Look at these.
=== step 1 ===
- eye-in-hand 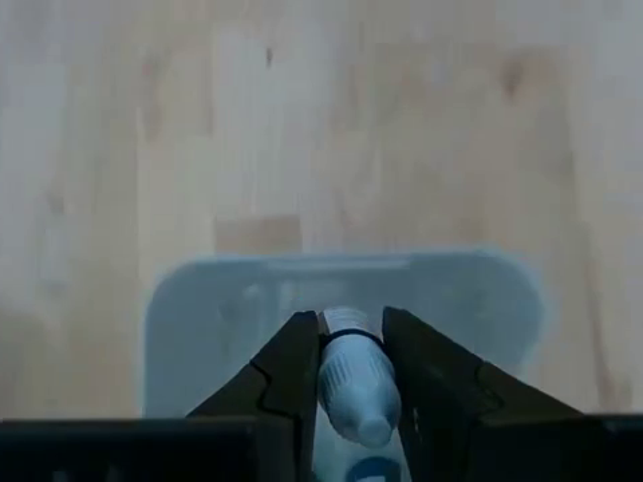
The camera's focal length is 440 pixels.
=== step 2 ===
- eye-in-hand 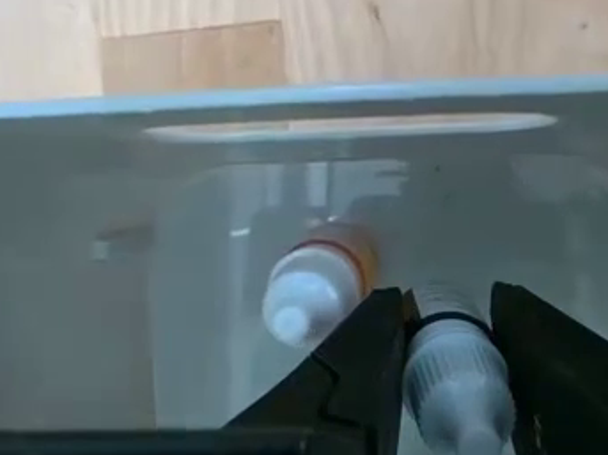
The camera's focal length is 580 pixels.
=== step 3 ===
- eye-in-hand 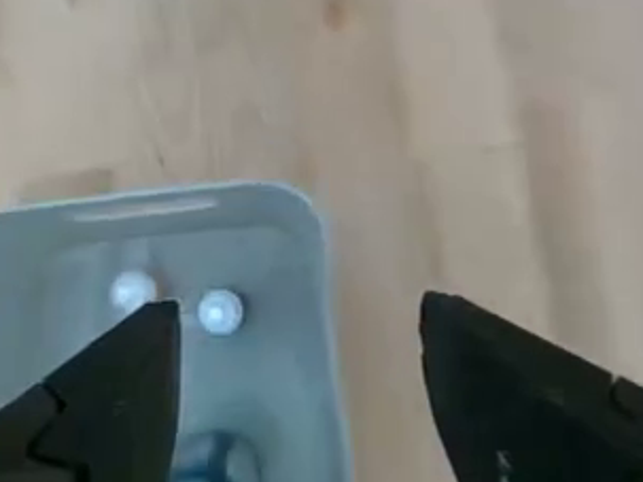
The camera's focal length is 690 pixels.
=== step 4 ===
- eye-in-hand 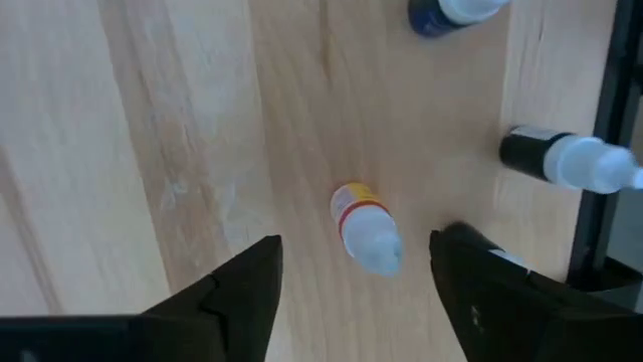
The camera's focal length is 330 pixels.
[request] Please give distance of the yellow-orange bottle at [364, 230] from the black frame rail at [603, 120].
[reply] 12.2 cm
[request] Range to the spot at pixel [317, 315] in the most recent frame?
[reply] 14.6 cm
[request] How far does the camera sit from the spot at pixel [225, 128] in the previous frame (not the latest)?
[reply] 31.5 cm
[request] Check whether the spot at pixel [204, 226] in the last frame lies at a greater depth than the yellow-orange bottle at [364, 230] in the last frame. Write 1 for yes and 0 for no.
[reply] 1
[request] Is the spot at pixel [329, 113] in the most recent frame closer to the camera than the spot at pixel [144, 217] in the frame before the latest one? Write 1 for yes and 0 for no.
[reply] 1
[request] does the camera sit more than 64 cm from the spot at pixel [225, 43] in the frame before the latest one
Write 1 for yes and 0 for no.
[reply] 0
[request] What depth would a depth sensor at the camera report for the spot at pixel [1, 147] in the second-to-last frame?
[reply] 30.9 cm
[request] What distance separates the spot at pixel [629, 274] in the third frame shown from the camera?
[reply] 31.8 cm
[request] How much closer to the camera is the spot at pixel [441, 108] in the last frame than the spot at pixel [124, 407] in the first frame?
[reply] 10.7 cm
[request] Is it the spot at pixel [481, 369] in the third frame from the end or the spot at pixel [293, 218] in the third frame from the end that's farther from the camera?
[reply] the spot at pixel [293, 218] in the third frame from the end
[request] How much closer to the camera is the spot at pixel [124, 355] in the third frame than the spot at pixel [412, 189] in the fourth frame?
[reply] 5.2 cm
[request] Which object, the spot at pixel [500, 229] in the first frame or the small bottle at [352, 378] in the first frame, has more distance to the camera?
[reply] the spot at pixel [500, 229] in the first frame
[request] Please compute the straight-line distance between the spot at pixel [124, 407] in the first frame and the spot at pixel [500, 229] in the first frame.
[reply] 22.0 cm
